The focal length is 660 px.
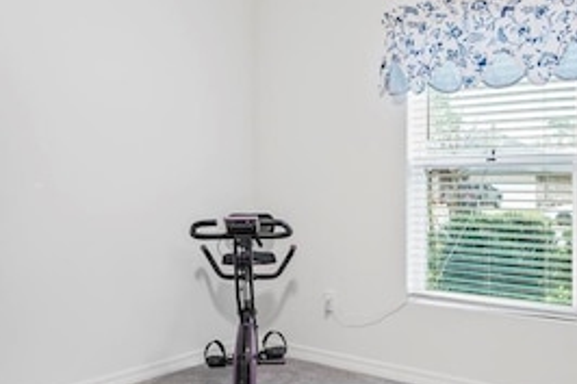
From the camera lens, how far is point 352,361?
3.81m

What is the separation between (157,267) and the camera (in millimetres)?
3708

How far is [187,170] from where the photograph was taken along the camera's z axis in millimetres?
3879

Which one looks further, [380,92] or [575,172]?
[380,92]

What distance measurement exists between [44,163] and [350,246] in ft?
5.66

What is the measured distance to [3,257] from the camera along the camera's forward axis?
3.03m

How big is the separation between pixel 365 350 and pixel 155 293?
1233mm

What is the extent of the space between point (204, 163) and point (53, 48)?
3.68 feet

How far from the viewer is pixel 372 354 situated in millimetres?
3740

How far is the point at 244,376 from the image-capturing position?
3.16 meters

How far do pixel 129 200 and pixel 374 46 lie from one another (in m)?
1.60

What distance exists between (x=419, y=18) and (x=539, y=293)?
1535 mm

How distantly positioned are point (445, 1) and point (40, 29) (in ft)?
6.63

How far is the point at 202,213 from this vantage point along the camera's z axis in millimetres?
3973

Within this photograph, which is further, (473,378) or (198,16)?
(198,16)

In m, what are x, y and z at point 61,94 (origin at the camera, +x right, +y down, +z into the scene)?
(-1.11, -0.48, 3.26)

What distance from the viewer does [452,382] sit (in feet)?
11.1

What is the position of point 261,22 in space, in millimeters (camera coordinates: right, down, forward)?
(-173, -1099, 4260)

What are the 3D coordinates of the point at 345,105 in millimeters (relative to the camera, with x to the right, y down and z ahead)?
(339, -509, 3831)

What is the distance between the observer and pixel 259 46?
4.27 meters

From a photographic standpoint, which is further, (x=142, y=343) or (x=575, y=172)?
(x=142, y=343)
